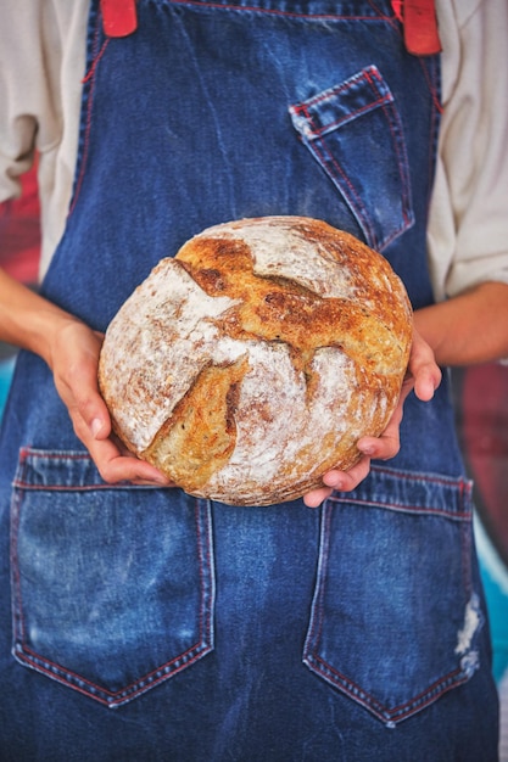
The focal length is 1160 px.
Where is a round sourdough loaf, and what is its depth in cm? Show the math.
Pixel: (257, 358)
Edge pixels: (118, 436), (398, 280)
Apparent span = sqrt((398 - 118)^2 + (436 - 280)^2) = 321 px
Real span: about 24.5 cm
Depth = focal length * real span / apparent span = 1160 * 24.5 / 321 = 88.5 cm
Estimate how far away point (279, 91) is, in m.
1.034
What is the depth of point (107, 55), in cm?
102.4
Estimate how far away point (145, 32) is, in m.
1.018
